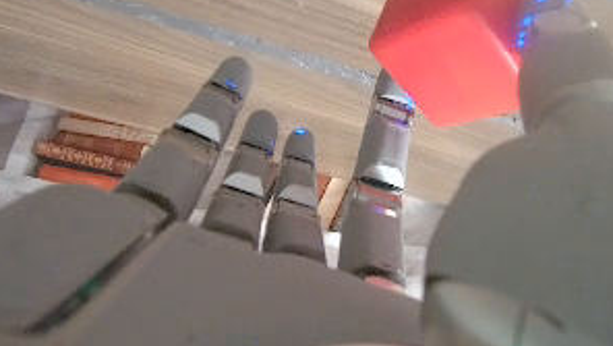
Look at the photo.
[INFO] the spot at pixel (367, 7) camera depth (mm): 267
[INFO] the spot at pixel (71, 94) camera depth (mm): 499
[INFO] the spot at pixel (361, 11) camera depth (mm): 272
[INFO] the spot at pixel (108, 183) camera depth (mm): 549
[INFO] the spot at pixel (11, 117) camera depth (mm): 555
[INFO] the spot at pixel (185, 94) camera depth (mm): 443
